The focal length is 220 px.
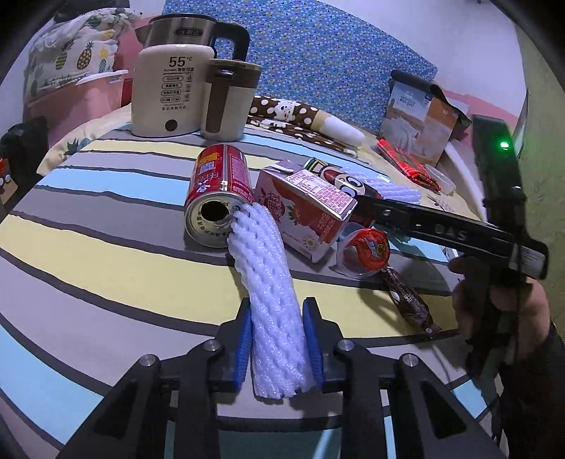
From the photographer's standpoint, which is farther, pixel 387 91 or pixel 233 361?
pixel 387 91

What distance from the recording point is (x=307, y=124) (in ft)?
2.190

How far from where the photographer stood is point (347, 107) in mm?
1213

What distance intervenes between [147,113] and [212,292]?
312 millimetres

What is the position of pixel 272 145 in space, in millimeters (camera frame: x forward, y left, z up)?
(344, 14, 174)

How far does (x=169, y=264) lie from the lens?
134mm

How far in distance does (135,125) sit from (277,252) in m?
0.346

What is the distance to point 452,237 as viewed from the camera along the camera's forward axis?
0.101 metres

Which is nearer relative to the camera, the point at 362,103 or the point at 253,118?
the point at 253,118

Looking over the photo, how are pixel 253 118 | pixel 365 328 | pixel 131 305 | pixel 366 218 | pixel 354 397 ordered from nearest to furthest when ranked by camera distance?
pixel 354 397 → pixel 131 305 → pixel 365 328 → pixel 366 218 → pixel 253 118

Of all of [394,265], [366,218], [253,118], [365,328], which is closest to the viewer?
[365,328]

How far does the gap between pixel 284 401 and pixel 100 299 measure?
0.402 feet

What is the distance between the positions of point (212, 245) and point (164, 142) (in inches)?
9.01

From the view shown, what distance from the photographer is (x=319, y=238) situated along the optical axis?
0.506ft

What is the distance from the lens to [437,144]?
3.257 feet

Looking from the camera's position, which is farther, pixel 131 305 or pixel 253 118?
pixel 253 118

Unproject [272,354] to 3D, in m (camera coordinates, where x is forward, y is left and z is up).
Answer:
(0.089, 0.003, -0.047)

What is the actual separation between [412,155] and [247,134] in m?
1.161

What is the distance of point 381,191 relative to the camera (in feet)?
0.772

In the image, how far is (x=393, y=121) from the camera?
44.00 inches

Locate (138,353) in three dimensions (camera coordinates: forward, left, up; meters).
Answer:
(0.088, 0.075, -0.056)

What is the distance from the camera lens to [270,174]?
0.150m

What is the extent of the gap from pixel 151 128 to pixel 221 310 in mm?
316
